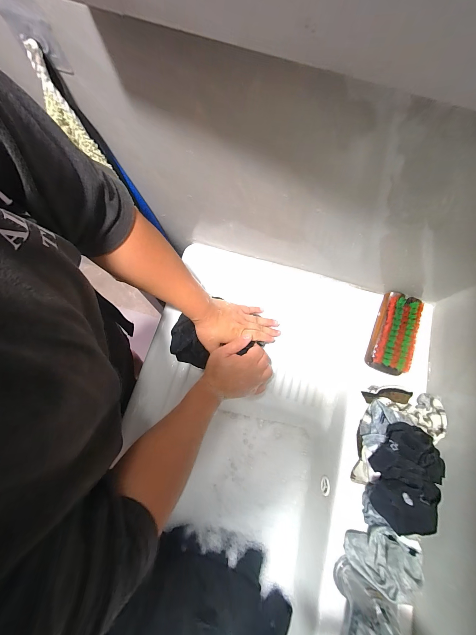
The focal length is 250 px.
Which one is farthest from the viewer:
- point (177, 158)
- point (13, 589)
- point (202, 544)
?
point (202, 544)

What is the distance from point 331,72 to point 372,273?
32.4 cm

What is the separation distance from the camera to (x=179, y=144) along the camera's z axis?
11.30 inches

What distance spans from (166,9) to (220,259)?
1.128 ft

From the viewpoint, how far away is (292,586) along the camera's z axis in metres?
0.415

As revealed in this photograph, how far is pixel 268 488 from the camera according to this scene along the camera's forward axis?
0.482m

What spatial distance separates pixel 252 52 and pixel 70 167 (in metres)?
0.176

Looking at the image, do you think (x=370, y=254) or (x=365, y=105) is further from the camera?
(x=370, y=254)

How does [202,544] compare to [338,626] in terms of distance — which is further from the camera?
[202,544]

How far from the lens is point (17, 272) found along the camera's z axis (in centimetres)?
16.9

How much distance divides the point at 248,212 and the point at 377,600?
1.711 feet

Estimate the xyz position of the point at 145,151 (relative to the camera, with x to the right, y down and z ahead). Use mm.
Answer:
(-116, -208, 310)

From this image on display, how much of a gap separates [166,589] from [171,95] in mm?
644

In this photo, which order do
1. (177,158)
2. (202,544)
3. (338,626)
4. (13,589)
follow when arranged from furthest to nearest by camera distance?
1. (202,544)
2. (338,626)
3. (177,158)
4. (13,589)

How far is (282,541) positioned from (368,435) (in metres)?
0.257

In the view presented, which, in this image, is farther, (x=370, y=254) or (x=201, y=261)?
(x=201, y=261)

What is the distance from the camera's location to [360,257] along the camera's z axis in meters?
0.393

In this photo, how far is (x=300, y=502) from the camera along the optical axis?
0.462 metres

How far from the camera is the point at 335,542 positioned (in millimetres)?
414

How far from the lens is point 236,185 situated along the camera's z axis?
1.050 ft

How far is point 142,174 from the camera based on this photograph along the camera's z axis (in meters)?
0.347

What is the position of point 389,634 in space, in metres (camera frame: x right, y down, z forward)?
(0.162, 0.339, 0.265)

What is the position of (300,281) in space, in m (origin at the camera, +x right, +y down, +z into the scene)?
(0.122, -0.070, 0.480)
